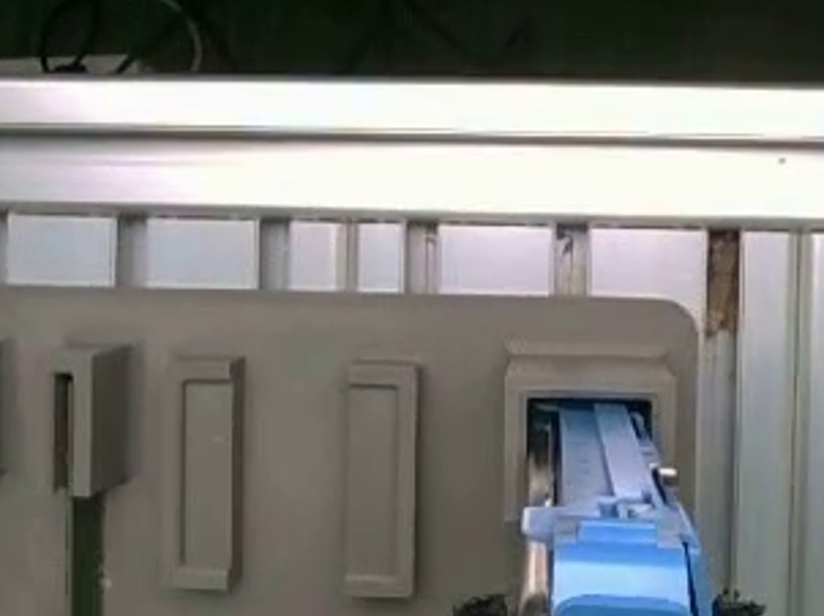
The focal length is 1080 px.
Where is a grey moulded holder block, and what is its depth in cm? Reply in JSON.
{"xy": [206, 385], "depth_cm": 27.6}
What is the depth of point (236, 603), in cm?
28.3
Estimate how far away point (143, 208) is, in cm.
29.3
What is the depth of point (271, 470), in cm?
28.1
